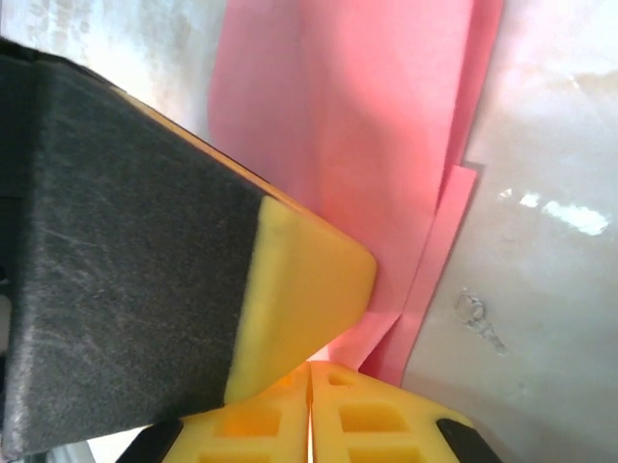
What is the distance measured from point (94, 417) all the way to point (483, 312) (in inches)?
2.63

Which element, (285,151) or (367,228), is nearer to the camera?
(367,228)

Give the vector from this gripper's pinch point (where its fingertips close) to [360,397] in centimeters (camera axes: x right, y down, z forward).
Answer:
(0.9, -0.5, -2.3)

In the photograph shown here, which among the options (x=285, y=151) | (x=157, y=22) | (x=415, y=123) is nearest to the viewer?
(x=415, y=123)

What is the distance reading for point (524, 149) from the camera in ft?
0.221

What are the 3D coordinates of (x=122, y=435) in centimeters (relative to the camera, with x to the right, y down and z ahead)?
(-9.6, 10.2, 19.1)

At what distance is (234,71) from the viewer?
0.126 meters

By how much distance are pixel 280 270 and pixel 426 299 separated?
36mm

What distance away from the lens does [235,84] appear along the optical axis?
12.6 centimetres

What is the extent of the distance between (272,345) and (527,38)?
70mm

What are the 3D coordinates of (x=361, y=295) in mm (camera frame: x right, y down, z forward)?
(11, 13, 83)

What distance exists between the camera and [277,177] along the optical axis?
113mm

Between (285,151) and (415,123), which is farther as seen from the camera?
(285,151)

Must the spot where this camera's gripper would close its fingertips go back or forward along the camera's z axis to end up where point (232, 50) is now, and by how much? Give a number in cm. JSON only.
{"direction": "forward", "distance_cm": 3.4}

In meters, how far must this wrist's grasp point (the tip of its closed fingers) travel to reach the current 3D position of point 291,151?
0.062

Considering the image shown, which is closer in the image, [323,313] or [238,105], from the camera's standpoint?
[323,313]

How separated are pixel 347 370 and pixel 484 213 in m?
0.044

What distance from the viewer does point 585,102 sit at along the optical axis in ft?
0.201

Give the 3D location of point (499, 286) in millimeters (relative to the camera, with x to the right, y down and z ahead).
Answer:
(35, 10, 70)

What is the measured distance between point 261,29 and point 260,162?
0.135 ft

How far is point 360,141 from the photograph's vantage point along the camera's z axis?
0.092 meters

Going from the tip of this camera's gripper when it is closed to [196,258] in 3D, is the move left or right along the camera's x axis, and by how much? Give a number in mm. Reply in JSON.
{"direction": "left", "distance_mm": 16}

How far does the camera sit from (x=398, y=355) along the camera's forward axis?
84mm

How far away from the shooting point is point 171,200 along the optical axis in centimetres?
5.0

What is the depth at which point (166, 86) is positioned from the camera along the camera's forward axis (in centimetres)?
16.0

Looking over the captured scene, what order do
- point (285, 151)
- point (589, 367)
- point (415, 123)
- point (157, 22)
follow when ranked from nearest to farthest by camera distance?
1. point (589, 367)
2. point (415, 123)
3. point (285, 151)
4. point (157, 22)

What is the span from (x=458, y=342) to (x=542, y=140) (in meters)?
0.041
